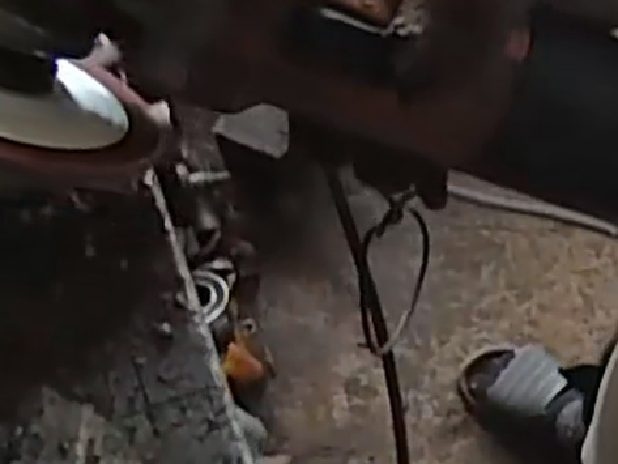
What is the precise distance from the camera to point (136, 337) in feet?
1.334

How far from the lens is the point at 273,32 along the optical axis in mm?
269

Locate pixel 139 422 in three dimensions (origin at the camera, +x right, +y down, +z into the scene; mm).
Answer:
(-64, 75, 395)

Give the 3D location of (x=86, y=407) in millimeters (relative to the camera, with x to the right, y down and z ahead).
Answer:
(-85, 69, 401)

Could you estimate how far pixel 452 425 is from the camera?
1.261 meters

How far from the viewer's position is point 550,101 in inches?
12.11

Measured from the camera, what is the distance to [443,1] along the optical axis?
0.865 feet

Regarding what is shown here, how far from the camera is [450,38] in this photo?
0.268m

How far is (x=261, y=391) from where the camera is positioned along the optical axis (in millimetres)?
1285

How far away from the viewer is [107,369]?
40.7 cm

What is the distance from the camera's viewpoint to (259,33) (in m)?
0.268
